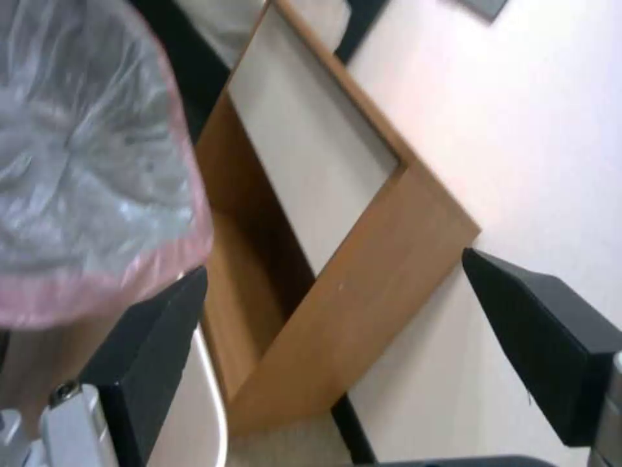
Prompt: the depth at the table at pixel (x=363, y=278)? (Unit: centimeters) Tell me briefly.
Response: From the lens, the table at pixel (x=363, y=278) is about 44.9 centimetres away.

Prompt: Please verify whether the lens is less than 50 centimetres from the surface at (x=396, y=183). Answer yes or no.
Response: yes

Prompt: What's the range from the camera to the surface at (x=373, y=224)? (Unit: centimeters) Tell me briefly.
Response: Looking through the camera, the surface at (x=373, y=224) is about 38.3 centimetres away.

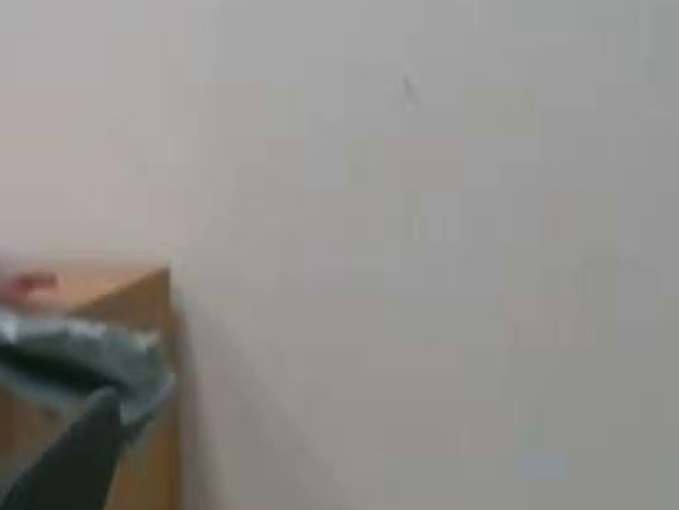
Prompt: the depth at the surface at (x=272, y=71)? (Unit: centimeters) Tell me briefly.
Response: From the lens, the surface at (x=272, y=71) is about 59.8 centimetres away.

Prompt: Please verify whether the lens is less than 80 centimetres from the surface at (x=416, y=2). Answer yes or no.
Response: yes

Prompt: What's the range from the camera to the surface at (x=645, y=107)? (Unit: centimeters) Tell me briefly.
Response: Looking through the camera, the surface at (x=645, y=107) is about 55.6 centimetres away.

